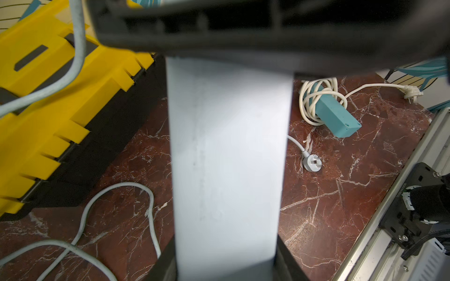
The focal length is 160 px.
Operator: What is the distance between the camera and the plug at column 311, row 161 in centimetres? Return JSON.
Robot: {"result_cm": 35.7}
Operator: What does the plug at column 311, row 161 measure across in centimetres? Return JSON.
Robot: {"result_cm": 4.1}
